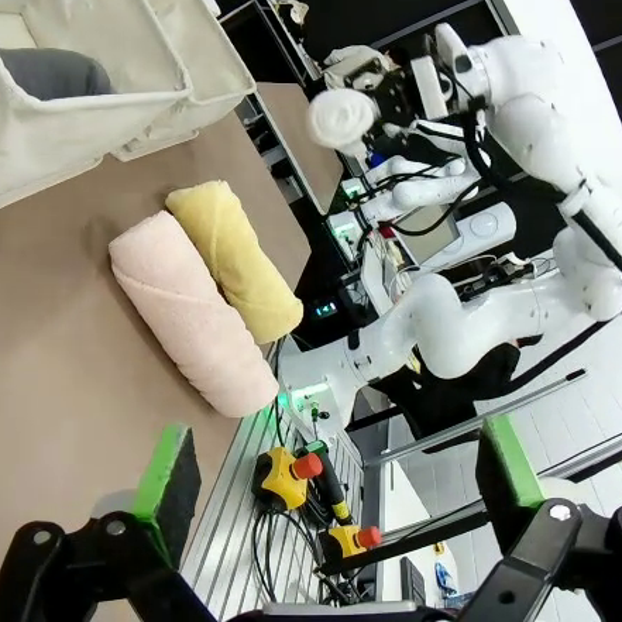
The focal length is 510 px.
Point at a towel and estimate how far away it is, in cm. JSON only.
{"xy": [160, 270], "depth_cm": 43.3}
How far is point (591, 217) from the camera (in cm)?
68.4
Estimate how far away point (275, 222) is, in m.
0.983
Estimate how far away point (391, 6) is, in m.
4.070
